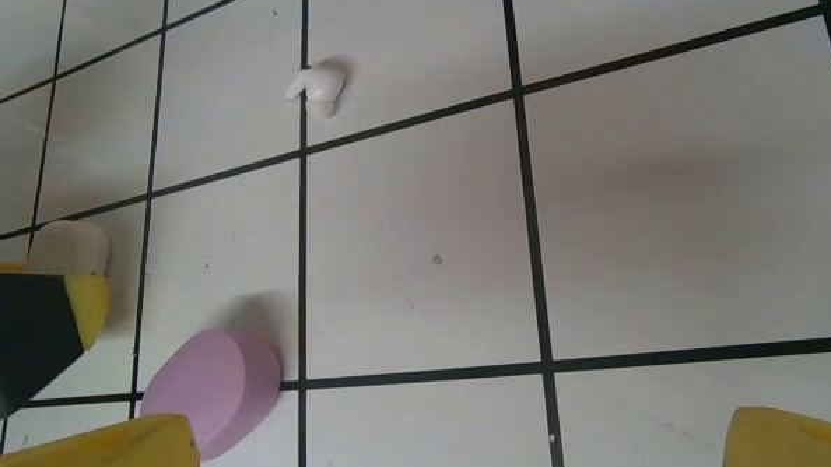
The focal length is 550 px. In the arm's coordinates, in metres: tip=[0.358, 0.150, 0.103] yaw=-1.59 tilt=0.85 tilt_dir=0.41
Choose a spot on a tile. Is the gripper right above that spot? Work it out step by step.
Tile: pixel (707, 213)
Where the gripper would land: (582, 421)
Offset right in the image ~ 0.044 m
Offset up in the image ~ 0.061 m
Image right, in the arm's axes = (cos(yaw), sin(yaw)) = (cos(-1.59), sin(-1.59)) = (-0.019, -1.000)
Image up, in the arm's axes = (-sin(yaw), cos(yaw)) = (1.000, -0.019)
Move = offset right * image right + offset up * image up = 0.044 * (-0.019, -1.000) + 0.061 * (1.000, -0.019) = (0.060, -0.045) m
Target = tip + move = (0.358, 0.150) + (0.060, -0.045) = (0.418, 0.105) m
Length of the move = sqrt(0.060**2 + (-0.045)**2) = 0.075 m
Lined up (within 0.02 m)? 0.075 >= 0.02, so no
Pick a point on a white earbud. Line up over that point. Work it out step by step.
White earbud: pixel (322, 83)
Where the gripper would land: (582, 421)
Offset right in the image ~ -0.097 m
Offset up in the image ~ 0.138 m
Image right, in the arm's axes = (cos(yaw), sin(yaw)) = (cos(-1.59), sin(-1.59)) = (-0.019, -1.000)
Image up, in the arm's axes = (-sin(yaw), cos(yaw)) = (1.000, -0.019)
Move = offset right * image right + offset up * image up = -0.097 * (-0.019, -1.000) + 0.138 * (1.000, -0.019) = (0.140, 0.094) m
Target = tip + move = (0.358, 0.150) + (0.140, 0.094) = (0.498, 0.244) m
Length of the move = sqrt(0.140**2 + 0.094**2) = 0.169 m
Lined up before the move (within 0.02 m)? 0.169 >= 0.02, so no
